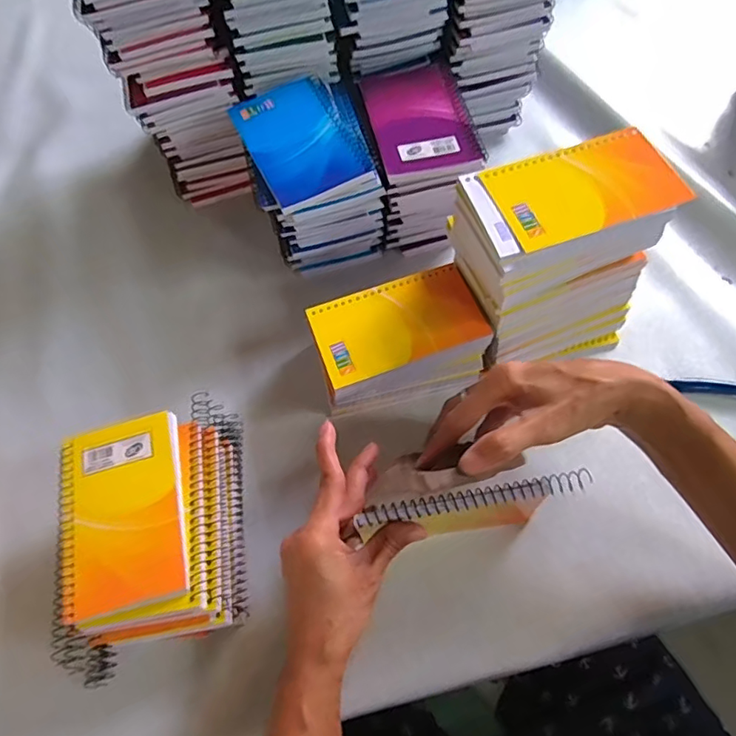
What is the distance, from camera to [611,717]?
1.500ft

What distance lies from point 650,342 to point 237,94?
44.4cm

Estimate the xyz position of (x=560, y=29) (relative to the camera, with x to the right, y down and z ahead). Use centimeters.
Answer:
(35.9, -62.6, 102.3)

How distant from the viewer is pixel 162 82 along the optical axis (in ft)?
1.665

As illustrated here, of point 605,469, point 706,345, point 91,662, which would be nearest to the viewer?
point 91,662

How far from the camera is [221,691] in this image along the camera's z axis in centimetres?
36.3

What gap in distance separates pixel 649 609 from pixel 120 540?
373 millimetres

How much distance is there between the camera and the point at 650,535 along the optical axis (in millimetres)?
396

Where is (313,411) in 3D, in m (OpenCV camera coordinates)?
(-0.047, 0.039, 0.475)

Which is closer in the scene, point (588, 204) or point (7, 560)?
point (588, 204)

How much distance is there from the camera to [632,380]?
32.2cm

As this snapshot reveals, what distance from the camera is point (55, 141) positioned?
67.6 centimetres

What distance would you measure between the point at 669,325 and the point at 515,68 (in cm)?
30.5

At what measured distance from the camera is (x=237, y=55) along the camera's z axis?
1.625 ft

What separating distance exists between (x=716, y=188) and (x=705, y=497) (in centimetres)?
37.7

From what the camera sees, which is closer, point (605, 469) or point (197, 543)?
point (197, 543)

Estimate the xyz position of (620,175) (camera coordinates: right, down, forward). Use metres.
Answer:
(0.181, -0.136, 0.385)

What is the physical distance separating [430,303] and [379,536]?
191 mm

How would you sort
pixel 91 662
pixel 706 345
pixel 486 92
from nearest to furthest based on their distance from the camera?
pixel 91 662, pixel 706 345, pixel 486 92

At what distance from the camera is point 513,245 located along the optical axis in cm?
36.5

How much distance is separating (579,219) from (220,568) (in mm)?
343

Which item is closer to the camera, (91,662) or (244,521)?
(91,662)

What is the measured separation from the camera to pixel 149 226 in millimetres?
592
